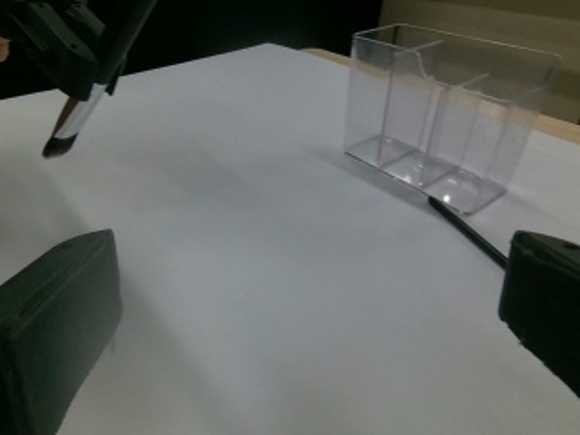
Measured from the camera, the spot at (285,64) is 56.9 centimeters away.
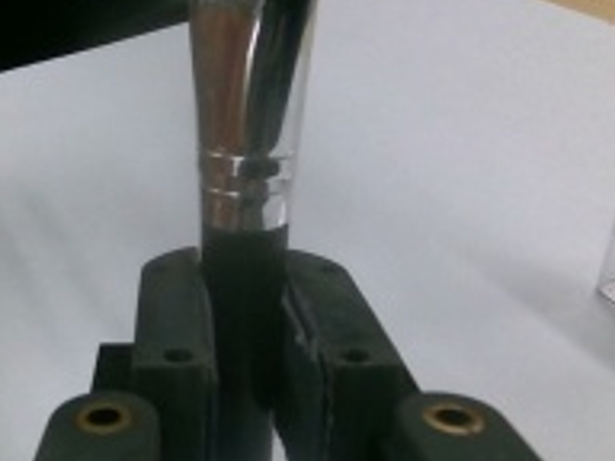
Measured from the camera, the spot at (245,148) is 7.7 centimeters away.
